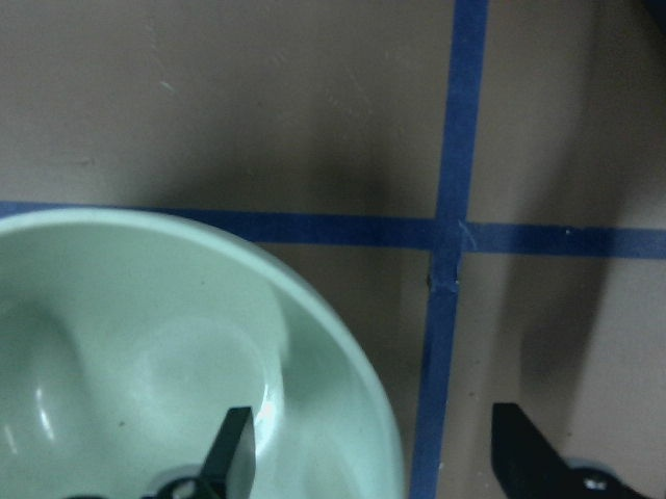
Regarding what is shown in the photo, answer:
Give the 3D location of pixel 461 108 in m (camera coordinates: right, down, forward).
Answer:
(0.039, -0.044, 0.147)

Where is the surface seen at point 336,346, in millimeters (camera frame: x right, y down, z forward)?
(1, 23, 115)

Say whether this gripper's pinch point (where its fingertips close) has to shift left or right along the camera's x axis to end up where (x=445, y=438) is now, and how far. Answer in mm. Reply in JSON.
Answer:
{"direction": "right", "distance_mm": 28}

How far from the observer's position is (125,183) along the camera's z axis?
0.153 m

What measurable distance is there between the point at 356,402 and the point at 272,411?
57 mm

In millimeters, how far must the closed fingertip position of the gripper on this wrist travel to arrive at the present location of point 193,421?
61

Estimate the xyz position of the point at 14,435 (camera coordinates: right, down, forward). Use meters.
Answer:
(-0.099, 0.057, 0.148)

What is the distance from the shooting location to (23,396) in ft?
0.492

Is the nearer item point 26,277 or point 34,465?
point 26,277

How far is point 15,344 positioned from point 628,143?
19.7 centimetres

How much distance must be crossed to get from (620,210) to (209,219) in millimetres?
132

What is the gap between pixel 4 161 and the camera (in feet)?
0.497

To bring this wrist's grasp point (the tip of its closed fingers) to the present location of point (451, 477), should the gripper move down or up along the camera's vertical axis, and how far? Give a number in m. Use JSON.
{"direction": "down", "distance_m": 0.026}

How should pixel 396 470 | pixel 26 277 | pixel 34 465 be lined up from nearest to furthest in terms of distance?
pixel 396 470 < pixel 26 277 < pixel 34 465

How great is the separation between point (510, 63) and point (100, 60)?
0.403 ft

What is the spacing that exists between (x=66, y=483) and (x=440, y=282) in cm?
13.9

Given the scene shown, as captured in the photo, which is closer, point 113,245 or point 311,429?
point 113,245

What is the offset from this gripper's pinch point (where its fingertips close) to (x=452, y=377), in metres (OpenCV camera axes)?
(0.029, -0.014, 0.007)

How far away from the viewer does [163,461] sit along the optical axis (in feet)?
0.552

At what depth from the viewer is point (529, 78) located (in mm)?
145

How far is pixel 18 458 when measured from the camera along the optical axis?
14.9 cm

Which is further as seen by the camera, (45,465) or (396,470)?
(45,465)

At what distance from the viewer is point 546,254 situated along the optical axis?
0.158 metres

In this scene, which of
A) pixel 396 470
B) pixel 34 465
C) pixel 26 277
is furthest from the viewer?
pixel 34 465

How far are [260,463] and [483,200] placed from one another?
11.6 centimetres

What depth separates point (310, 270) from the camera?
0.520 ft

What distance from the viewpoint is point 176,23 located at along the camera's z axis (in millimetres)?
142
